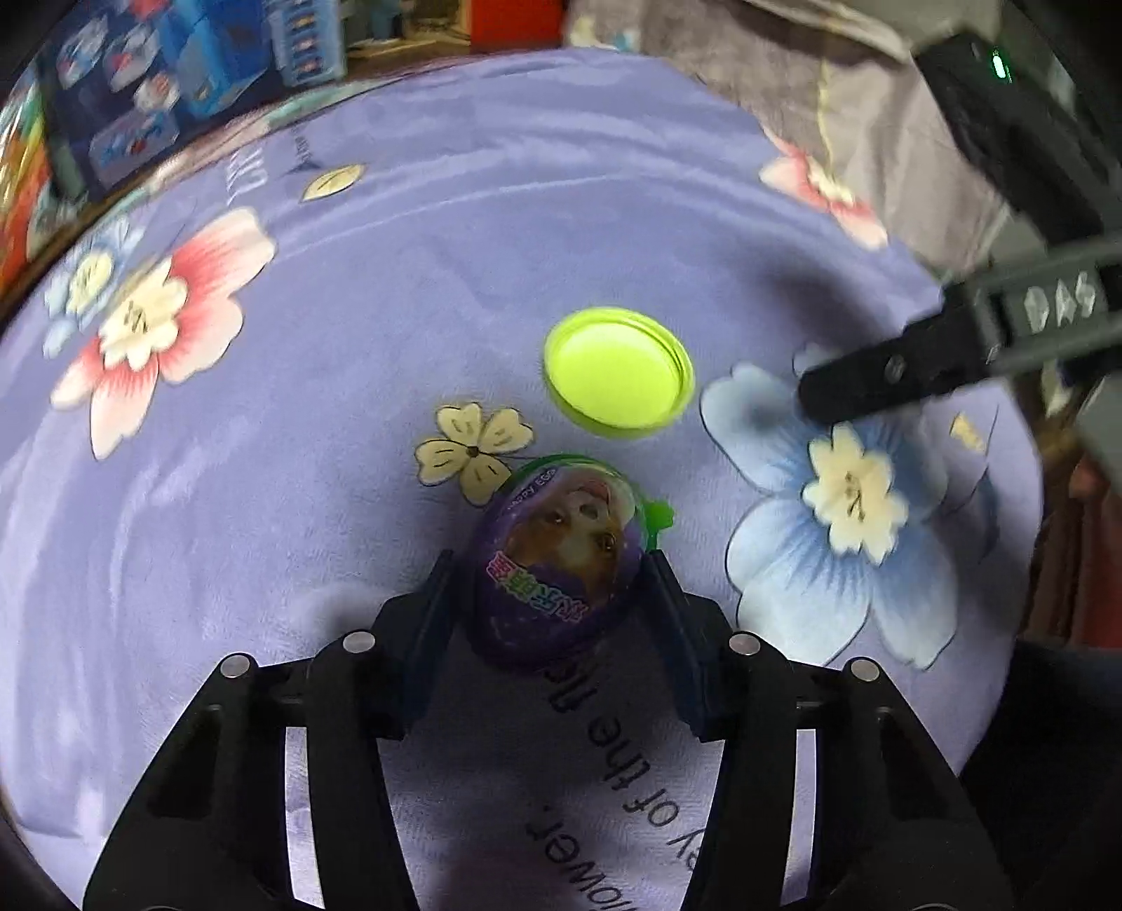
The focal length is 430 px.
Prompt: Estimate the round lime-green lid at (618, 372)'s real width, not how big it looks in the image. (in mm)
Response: 59

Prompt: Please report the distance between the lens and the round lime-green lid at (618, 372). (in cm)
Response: 16.1

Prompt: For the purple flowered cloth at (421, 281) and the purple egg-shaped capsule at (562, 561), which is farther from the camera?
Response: purple flowered cloth

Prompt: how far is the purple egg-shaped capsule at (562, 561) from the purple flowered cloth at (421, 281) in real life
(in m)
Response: 0.144

